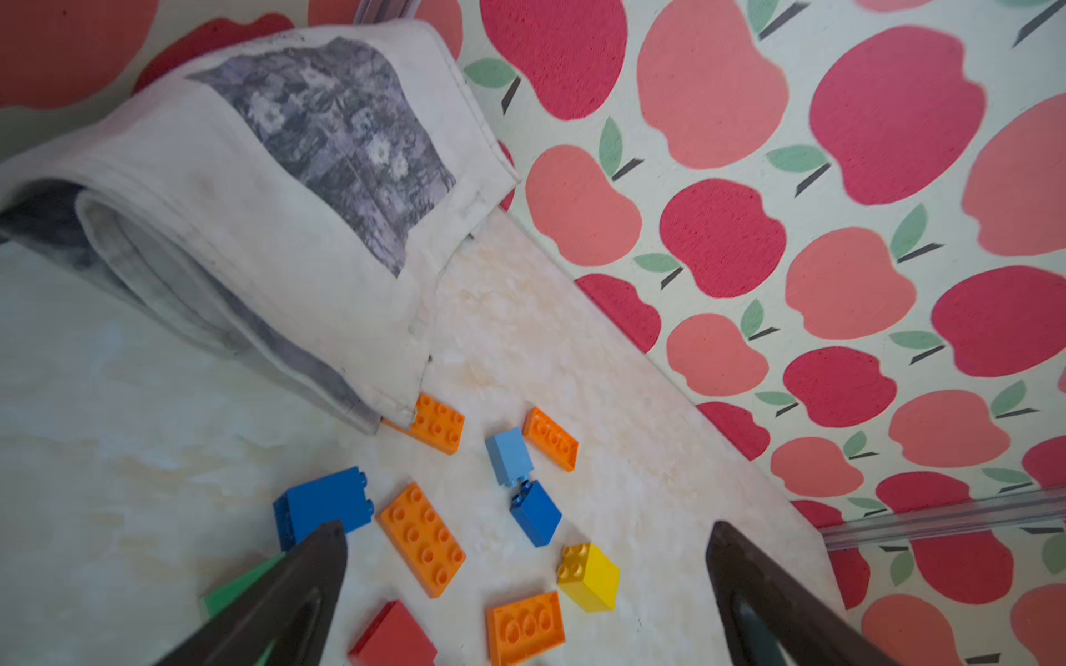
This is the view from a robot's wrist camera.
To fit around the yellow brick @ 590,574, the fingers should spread 2 inches.
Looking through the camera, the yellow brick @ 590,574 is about 12 inches away.
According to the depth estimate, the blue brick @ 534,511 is 13 inches from the camera.
